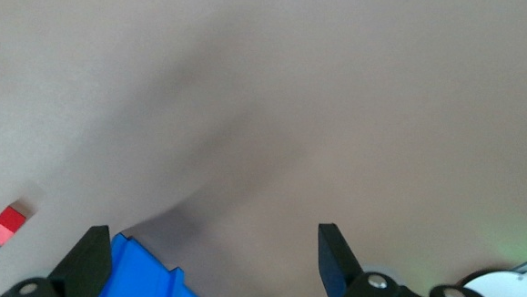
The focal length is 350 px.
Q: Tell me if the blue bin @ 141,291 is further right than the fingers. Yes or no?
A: No.
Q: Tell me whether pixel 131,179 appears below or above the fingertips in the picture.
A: Above.
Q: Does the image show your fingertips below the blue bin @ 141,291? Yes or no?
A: No.
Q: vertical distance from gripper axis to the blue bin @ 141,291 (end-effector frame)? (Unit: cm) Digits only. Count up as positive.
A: -26.4
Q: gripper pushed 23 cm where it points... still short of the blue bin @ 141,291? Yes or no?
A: Yes.
